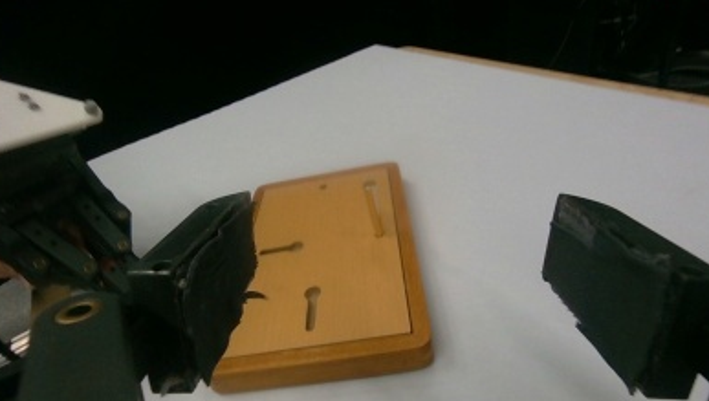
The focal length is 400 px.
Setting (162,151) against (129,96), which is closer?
(162,151)

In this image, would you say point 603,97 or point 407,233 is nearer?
point 407,233

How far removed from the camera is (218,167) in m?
0.430

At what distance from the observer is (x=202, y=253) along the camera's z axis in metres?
0.069

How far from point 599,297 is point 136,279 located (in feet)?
0.277

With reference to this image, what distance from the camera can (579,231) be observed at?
0.084 meters

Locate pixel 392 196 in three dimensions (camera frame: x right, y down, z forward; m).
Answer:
(0.028, -0.003, 0.288)

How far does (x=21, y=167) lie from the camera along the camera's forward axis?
0.213 meters

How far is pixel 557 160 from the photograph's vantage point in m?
0.319

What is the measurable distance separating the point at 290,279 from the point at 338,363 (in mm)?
65

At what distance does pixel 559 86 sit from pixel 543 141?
0.119 m

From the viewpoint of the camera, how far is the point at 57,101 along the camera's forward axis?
0.201 m

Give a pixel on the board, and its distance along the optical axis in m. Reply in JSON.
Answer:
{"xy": [339, 262], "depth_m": 0.246}

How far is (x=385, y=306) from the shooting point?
0.695 ft

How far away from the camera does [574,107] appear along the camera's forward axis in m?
0.382

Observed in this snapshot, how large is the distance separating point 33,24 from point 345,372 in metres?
0.876

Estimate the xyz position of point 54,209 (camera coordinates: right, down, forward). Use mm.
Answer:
(-173, 5, 231)

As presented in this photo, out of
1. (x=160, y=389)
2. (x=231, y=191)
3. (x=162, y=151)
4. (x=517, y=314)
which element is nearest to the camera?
(x=160, y=389)
